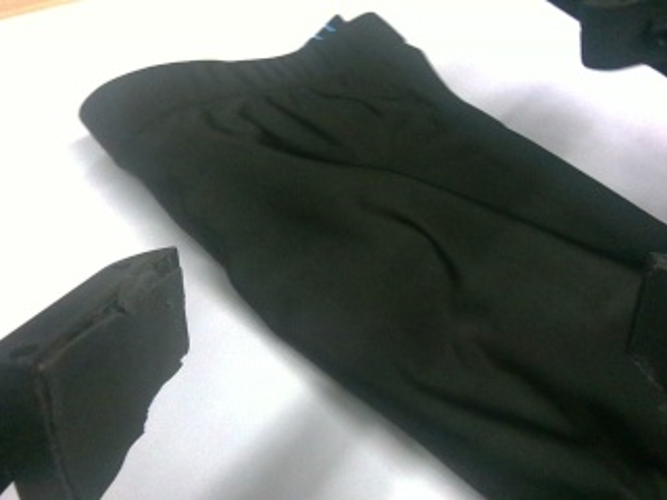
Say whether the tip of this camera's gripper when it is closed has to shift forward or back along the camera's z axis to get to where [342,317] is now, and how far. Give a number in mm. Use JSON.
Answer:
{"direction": "forward", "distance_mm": 62}

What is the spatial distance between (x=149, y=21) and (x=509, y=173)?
216mm

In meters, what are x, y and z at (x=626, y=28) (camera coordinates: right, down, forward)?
(0.092, -0.070, 0.136)

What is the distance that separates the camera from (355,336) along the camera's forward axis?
0.171 metres

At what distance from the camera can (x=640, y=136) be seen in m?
0.290

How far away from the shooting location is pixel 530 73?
0.991 feet

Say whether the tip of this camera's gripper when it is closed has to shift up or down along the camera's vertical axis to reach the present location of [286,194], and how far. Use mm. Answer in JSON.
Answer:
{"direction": "up", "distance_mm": 31}

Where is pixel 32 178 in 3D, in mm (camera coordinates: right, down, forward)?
(-120, -29, 189)

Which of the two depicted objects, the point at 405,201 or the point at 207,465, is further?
the point at 405,201

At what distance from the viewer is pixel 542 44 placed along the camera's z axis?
328 mm

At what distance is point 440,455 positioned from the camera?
15.3 centimetres

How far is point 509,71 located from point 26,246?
0.952 ft

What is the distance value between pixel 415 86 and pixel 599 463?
8.13 inches

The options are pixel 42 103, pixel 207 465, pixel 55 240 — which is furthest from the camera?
pixel 42 103

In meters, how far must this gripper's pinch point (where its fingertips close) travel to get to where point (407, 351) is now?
0.068

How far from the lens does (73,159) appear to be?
19.8 cm

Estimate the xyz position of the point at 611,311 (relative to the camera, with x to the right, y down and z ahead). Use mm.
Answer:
(128, 28, 199)

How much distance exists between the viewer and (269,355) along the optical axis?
16.7cm

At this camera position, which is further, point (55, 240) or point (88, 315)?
point (55, 240)

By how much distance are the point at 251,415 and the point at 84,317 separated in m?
0.101

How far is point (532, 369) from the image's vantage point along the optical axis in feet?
0.581

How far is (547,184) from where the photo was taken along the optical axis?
239 mm

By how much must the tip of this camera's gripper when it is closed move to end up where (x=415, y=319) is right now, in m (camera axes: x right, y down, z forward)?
(0.016, 0.021, 0.068)

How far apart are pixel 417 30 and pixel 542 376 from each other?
0.785 feet

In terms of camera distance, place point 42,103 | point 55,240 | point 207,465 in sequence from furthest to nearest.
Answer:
point 42,103 → point 55,240 → point 207,465

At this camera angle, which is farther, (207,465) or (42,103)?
(42,103)

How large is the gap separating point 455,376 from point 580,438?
52 millimetres
